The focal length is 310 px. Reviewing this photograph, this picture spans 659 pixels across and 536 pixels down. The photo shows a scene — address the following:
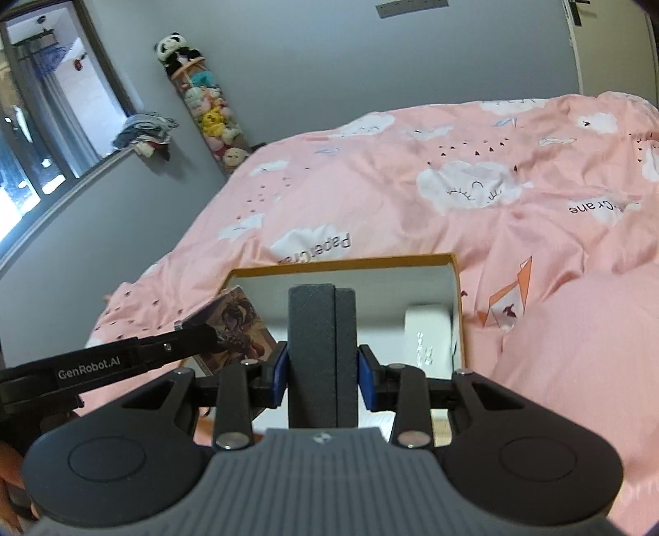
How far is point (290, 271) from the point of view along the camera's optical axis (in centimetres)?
38.7

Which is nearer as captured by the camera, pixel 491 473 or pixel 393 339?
pixel 491 473

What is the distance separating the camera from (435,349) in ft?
1.081

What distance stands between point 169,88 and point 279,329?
6.870ft

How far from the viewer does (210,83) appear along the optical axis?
1638 millimetres

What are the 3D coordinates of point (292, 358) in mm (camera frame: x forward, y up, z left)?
(120, -33, 16)

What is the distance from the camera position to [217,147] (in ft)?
6.334

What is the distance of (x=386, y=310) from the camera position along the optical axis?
39.7cm

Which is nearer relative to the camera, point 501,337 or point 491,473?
point 491,473

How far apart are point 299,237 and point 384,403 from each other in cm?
48.0

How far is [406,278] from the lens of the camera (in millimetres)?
357

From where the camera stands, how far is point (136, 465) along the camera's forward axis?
1.61 inches

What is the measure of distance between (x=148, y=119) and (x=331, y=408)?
75.76 inches

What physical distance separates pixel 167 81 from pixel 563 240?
7.637ft

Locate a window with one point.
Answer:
(37,136)

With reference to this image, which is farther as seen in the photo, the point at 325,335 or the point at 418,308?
the point at 418,308

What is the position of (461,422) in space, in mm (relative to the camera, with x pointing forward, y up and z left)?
(68, -38, -33)

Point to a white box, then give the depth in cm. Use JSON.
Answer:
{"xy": [428, 334], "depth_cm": 34.7}

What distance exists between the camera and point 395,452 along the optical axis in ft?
0.169

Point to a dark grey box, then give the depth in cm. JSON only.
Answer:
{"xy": [321, 351], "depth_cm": 12.1}
